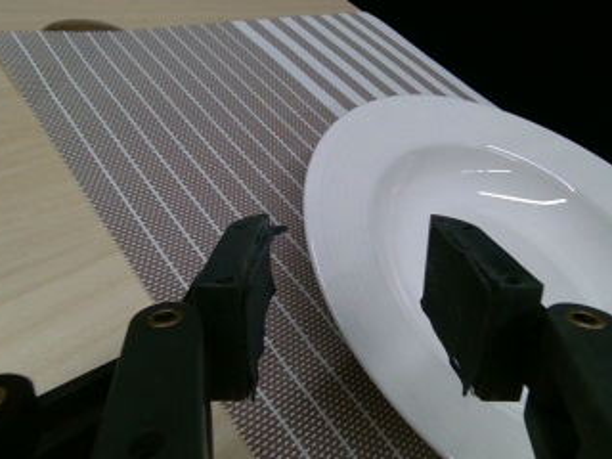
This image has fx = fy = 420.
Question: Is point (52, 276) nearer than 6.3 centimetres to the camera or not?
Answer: no

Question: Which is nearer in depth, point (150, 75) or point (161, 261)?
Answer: point (161, 261)

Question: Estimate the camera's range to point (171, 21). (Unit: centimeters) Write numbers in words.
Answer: twenty-nine centimetres

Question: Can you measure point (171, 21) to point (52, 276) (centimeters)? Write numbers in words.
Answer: twenty-one centimetres

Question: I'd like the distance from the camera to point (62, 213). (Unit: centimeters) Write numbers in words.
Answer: seventeen centimetres

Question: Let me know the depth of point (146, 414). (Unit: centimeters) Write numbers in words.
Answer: five centimetres

